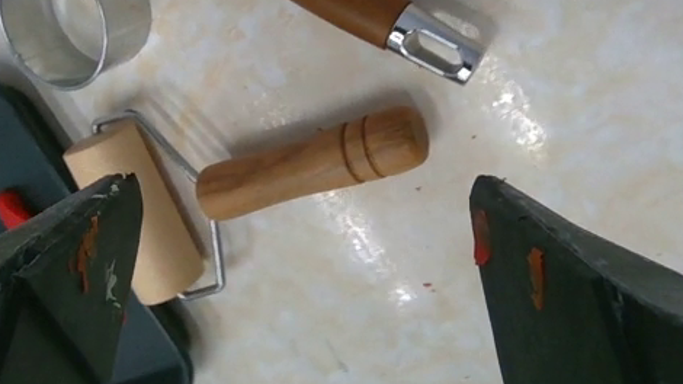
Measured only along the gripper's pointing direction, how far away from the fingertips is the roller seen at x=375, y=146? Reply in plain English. Around 7.7 centimeters forward.
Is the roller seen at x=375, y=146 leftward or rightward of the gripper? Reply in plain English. Going by the photo, right.
